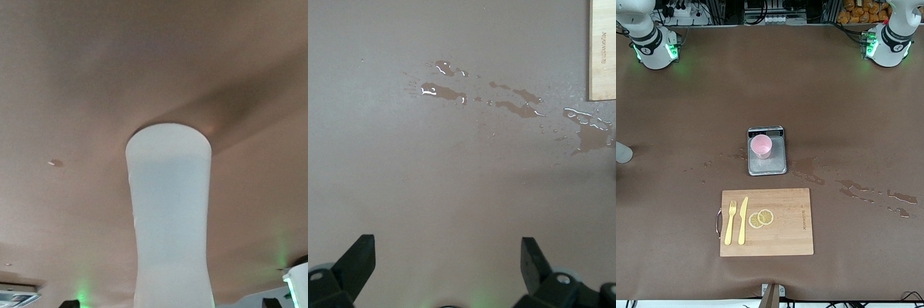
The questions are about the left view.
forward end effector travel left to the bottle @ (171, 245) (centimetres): 3
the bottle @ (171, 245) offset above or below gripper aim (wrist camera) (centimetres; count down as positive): -2
